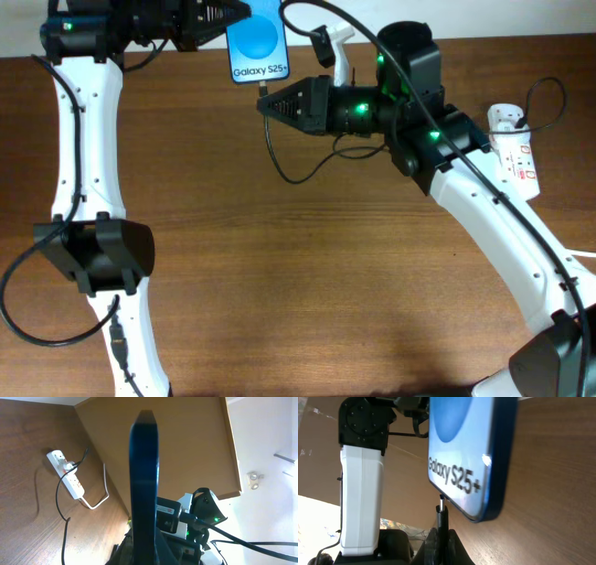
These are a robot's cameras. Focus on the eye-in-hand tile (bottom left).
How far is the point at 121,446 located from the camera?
93.7cm

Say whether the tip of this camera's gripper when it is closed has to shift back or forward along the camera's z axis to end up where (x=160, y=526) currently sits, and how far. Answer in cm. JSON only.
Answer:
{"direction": "forward", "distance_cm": 11.9}

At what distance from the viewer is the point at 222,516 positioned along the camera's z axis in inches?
9.90

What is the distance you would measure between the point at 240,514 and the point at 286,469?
106.5 cm

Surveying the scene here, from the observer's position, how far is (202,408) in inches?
31.72

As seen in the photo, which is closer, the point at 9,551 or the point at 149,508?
the point at 149,508

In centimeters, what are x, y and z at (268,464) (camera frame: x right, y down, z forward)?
(203.4, -28.7, 255.6)

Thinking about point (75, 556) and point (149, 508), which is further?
point (75, 556)

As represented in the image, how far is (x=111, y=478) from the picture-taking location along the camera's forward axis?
1.03 metres

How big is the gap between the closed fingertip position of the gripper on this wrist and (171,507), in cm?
9.8

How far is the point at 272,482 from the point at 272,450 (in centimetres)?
56.0

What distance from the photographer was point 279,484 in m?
2.63

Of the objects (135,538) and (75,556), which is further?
(75,556)

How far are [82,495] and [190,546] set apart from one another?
1.943ft

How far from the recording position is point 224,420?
81.5 cm

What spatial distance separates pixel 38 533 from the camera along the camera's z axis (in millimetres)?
433

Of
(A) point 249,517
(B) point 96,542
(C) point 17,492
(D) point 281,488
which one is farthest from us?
(A) point 249,517

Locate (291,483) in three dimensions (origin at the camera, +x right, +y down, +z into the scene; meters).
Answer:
(2.475, 0.040, 2.602)

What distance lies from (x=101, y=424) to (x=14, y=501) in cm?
63.8

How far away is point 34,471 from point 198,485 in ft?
2.73

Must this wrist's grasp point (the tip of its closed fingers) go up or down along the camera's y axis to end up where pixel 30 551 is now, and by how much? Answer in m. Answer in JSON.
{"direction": "down", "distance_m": 0.152}

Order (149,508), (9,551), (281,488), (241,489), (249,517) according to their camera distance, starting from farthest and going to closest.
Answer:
(249,517)
(281,488)
(241,489)
(9,551)
(149,508)

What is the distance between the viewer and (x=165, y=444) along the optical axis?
0.89m

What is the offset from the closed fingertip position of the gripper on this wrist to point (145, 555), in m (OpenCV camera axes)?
(-0.001, -0.002, -0.032)

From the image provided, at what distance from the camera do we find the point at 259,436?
242.9cm

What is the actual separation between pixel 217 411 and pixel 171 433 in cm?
26.3

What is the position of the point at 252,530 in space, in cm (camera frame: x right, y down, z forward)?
(205.4, 97.2, 297.8)
